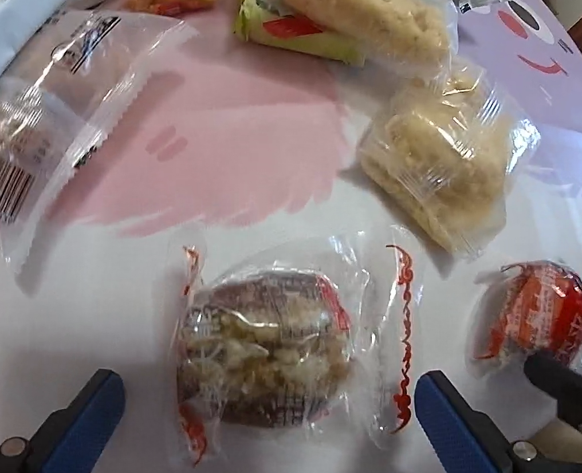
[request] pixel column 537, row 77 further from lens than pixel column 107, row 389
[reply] yes
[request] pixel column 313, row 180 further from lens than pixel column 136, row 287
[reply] yes
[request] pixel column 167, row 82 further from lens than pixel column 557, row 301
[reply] yes
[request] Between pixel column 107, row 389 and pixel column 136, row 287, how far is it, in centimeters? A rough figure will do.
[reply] ~4 cm
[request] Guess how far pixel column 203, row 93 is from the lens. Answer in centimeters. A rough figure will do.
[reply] ~14 cm
